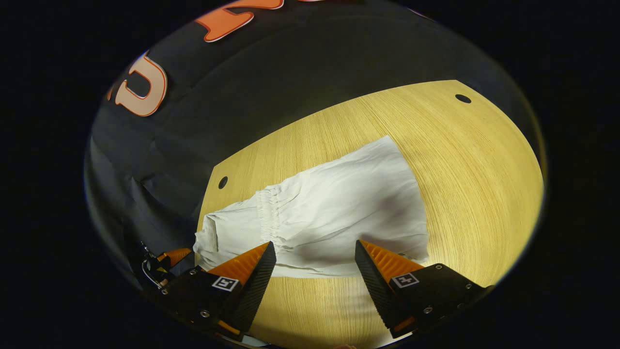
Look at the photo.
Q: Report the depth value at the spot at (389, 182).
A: 203 mm
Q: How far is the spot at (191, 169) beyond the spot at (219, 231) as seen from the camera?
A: 214 mm
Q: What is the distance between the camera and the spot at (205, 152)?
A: 542 mm
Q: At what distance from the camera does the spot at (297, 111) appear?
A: 453 mm
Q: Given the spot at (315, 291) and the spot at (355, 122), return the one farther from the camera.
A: the spot at (355, 122)
